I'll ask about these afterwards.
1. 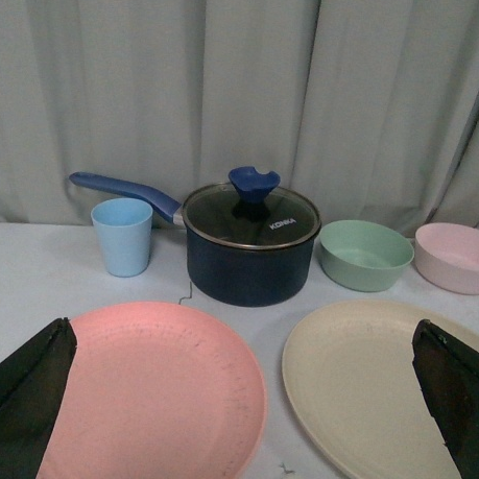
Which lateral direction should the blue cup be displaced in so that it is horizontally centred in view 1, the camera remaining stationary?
Right
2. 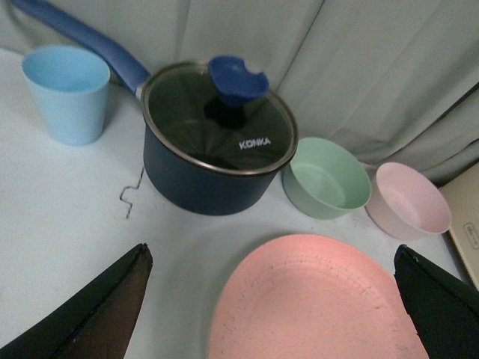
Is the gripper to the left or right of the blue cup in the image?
Right
